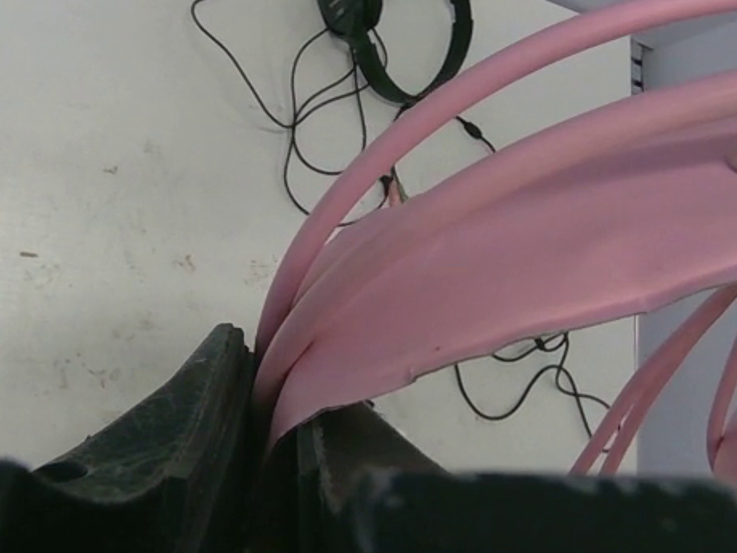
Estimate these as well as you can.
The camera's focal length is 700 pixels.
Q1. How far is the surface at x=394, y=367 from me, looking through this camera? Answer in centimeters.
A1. Approx. 9.5 centimeters.

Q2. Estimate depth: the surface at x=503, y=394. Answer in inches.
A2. Approx. 29.8 inches.

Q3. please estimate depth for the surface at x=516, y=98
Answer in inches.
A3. Approx. 31.3 inches.

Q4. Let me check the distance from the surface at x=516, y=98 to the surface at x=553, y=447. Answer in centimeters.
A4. Approx. 39.0 centimeters.

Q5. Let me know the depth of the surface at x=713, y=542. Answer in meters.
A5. Approx. 0.035 meters.

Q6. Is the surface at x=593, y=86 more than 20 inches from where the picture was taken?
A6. Yes.

